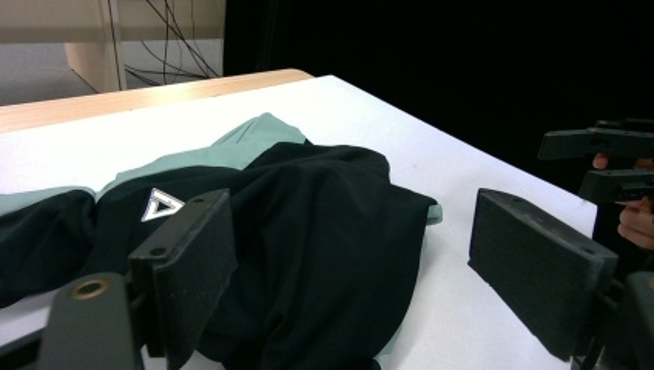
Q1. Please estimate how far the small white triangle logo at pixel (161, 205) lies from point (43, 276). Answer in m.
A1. Somewhere around 0.102 meters.

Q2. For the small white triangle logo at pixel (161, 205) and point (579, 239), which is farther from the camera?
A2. It would be the small white triangle logo at pixel (161, 205).

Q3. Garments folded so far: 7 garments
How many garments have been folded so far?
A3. 7 garments

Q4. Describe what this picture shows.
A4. A crumpled black and pale green garment lies on a white table between the dark jaws of a gripper, with part of a hand and another dark device at the right edge.

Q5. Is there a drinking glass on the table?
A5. No, there is no drinking glass on the table.

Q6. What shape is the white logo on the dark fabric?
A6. A triangle

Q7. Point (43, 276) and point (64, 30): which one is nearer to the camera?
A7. Point (43, 276), it seems.

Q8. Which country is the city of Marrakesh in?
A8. Marrakesh is in Morocco.

